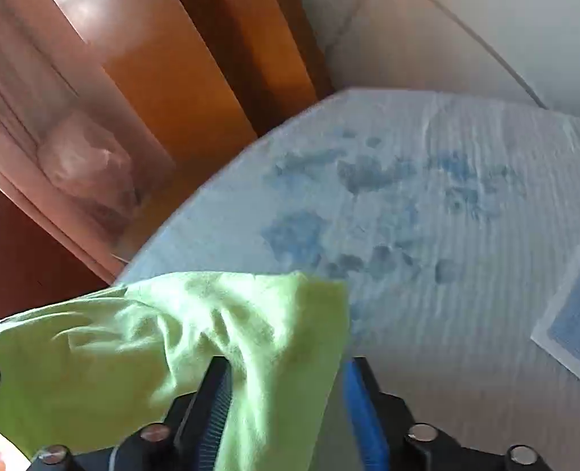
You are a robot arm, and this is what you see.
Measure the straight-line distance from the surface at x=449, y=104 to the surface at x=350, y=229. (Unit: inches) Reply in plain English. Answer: Best guess: 7.5 inches.
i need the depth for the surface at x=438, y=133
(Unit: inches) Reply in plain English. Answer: It's 12.0 inches away.
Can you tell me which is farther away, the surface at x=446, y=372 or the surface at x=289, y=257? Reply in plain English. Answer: The surface at x=289, y=257 is deeper.
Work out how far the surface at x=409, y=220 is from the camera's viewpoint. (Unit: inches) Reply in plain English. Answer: Estimated at 10.1 inches.
